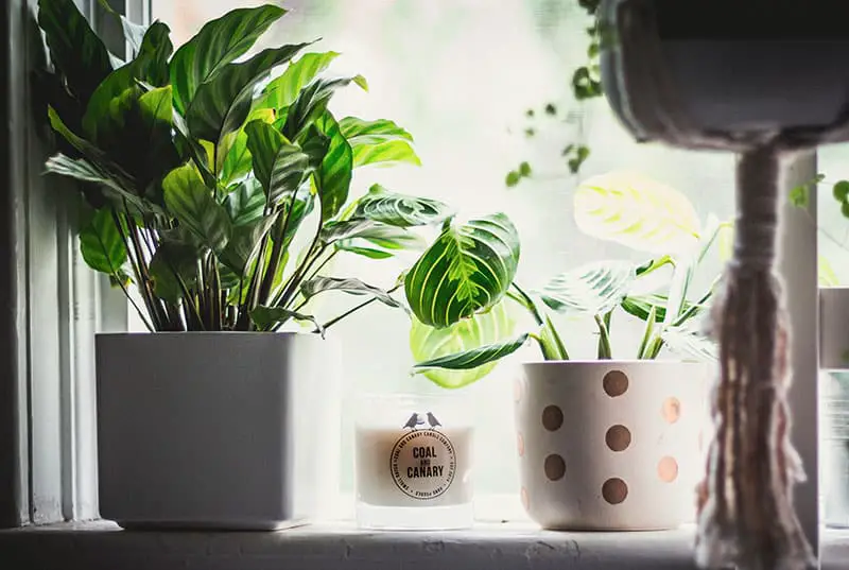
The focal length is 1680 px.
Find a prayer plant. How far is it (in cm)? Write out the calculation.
Location: (594, 287)
Opposite edges: (416, 369), (728, 223)
Apparent span = √((728 - 416)² + (369 - 223)²) = 344 px
Real span ≈ 24.8 cm
Depth = focal length · real span / apparent span = 1680 · 24.8 / 344 = 121.1 cm
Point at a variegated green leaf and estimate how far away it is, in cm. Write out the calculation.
Location: (636, 212)
Opposite edges: (574, 195), (699, 230)
Apparent span = √((699 - 574)² + (230 - 195)²) = 130 px
Real span ≈ 9.3 cm
Depth = focal length · real span / apparent span = 1680 · 9.3 / 130 = 120.2 cm
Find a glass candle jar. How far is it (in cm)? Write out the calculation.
Location: (414, 462)
Opposite edges: (408, 395), (419, 529)
Apparent span = √((419 - 408)² + (529 - 395)²) = 134 px
Real span ≈ 9.6 cm
Depth = focal length · real span / apparent span = 1680 · 9.6 / 134 = 120.4 cm
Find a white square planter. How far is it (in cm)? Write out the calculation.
Location: (215, 430)
Opposite edges: (99, 430), (339, 428)
Apparent span = √((339 - 99)² + (430 - 428)²) = 240 px
Real span ≈ 16.8 cm
Depth = focal length · real span / apparent span = 1680 · 16.8 / 240 = 117.6 cm
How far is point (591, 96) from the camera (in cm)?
123.6
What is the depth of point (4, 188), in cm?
121.9
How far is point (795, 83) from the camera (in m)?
0.917
